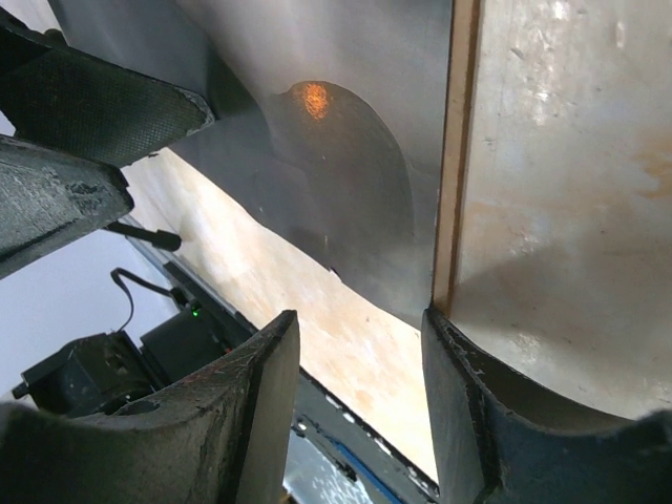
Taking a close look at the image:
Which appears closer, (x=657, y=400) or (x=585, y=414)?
(x=585, y=414)

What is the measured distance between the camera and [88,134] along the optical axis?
0.20 meters

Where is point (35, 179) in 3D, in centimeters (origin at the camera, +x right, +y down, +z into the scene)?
(-7.0, -1.7, 11.1)

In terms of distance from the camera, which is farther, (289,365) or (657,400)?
(289,365)

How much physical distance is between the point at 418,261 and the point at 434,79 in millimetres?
57

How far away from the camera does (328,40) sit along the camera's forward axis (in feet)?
0.38

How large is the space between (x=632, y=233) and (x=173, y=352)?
39.5 centimetres

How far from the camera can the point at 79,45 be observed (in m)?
0.32

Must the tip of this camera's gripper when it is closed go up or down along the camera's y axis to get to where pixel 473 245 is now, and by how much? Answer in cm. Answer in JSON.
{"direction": "up", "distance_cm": 2.3}

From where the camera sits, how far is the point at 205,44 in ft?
0.56

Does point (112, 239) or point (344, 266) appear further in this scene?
point (112, 239)

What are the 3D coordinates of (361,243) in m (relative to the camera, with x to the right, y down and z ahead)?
(0.009, -0.003, 0.159)

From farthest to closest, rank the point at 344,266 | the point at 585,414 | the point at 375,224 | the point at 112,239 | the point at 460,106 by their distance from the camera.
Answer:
1. the point at 112,239
2. the point at 344,266
3. the point at 375,224
4. the point at 460,106
5. the point at 585,414

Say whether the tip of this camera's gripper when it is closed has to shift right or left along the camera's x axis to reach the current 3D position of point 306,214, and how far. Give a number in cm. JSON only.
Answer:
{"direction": "left", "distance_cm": 2.0}

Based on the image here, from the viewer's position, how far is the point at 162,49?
0.679 ft

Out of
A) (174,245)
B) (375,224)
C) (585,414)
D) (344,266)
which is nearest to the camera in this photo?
(585,414)

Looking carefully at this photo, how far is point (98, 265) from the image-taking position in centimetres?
66.9

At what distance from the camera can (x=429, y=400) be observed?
12.9 cm

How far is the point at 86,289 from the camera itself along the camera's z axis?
67.1cm

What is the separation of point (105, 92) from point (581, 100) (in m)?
0.18

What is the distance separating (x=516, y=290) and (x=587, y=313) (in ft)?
0.06

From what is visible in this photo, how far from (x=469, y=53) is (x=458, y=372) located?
64 mm

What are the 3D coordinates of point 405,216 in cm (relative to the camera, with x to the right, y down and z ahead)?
(2.0, -1.0, 13.0)

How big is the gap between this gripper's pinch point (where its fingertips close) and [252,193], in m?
0.09

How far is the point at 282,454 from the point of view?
0.12m

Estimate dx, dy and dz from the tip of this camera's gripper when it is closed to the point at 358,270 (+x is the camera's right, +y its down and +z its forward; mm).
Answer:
(0, -15, 23)

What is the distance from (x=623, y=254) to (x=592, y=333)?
0.02 m
